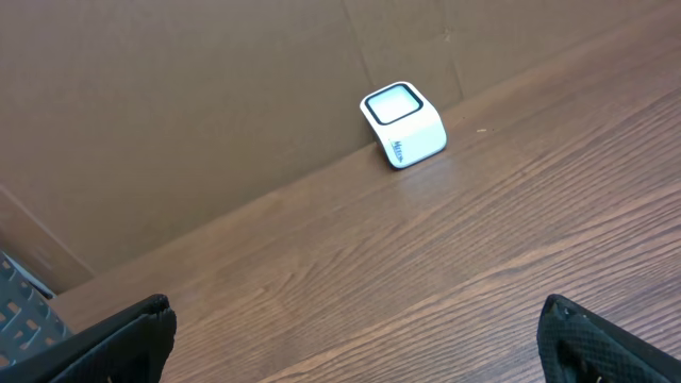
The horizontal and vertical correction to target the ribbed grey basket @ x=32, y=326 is 25.8 centimetres to the left and 15.3 centimetres down.
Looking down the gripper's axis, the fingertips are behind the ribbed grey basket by 13.6 centimetres.
